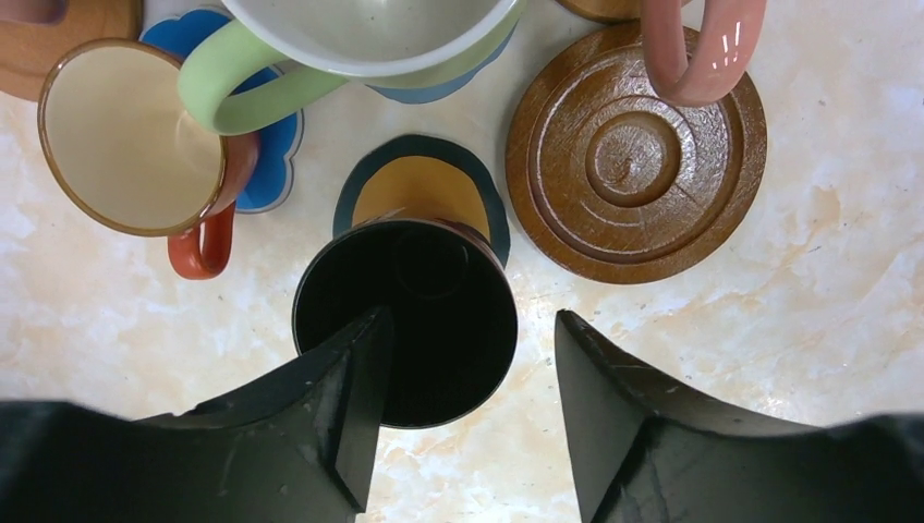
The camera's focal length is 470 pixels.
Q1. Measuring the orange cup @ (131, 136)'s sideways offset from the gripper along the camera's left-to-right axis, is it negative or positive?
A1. negative

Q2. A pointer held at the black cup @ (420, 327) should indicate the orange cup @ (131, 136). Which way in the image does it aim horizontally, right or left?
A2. left

